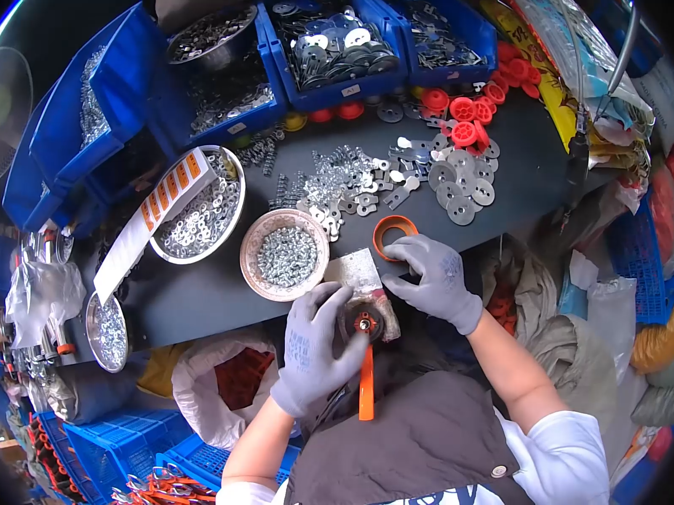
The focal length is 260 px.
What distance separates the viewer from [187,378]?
1.531ft

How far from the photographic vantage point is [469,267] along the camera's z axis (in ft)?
1.61

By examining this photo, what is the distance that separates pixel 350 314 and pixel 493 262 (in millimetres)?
475

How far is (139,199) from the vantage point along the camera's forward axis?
0.34 meters

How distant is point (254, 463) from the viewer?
257 mm

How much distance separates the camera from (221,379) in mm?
715

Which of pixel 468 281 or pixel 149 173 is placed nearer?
pixel 149 173

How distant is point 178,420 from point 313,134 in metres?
1.25

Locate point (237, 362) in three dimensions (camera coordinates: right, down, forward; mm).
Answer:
(-319, 359, 741)

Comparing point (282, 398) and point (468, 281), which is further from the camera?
point (468, 281)

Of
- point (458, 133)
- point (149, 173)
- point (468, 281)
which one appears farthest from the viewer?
point (468, 281)

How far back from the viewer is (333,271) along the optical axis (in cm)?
36.9

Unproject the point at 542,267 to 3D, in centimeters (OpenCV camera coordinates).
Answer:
(63.2, 4.4, 60.5)

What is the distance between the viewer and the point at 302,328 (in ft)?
0.91

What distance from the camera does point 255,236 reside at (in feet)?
1.15

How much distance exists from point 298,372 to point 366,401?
9.1cm

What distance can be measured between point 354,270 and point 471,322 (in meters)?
0.18

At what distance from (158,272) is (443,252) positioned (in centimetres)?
47.6

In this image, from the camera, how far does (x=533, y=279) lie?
1.886ft

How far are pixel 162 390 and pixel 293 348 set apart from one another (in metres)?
0.93

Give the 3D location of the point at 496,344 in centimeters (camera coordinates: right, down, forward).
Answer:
(22.1, 12.6, 29.0)

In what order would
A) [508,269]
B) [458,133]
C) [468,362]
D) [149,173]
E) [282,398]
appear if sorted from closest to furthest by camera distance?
[282,398]
[149,173]
[458,133]
[468,362]
[508,269]
